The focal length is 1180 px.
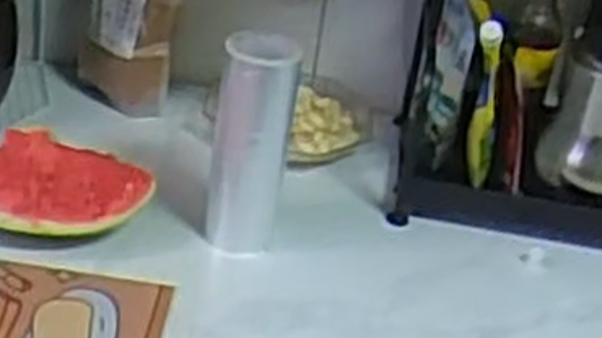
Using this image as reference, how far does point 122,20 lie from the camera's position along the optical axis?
4.138 ft

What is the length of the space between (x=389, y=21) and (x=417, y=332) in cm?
46.7

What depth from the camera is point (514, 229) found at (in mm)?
1197

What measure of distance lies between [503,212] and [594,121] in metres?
0.127

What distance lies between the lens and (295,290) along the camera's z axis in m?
1.056

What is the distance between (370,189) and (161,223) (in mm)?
271

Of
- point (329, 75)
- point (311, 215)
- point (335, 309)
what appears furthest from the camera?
point (329, 75)

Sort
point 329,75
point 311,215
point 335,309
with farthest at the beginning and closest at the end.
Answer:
point 329,75
point 311,215
point 335,309

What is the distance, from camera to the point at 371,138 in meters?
1.313

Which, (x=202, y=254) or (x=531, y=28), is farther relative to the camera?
(x=531, y=28)

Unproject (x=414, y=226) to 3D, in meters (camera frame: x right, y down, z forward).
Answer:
(0.113, 0.058, 1.195)

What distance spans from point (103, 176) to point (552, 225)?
45.4 cm

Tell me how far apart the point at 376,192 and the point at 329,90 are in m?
0.177

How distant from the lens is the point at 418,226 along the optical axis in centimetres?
120.0

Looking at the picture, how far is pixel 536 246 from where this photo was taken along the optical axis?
1.185m

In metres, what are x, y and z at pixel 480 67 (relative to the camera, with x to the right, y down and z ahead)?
(0.174, -0.099, 1.153)

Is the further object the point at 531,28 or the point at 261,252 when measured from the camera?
the point at 531,28

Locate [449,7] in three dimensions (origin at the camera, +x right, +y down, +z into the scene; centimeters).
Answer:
(15.2, -16.5, 120.9)

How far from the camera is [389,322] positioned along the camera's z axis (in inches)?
40.55

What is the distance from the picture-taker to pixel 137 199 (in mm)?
1079

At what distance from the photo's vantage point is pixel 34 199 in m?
1.060

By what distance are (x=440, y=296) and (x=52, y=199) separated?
1.187 feet

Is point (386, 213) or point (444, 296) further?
point (386, 213)
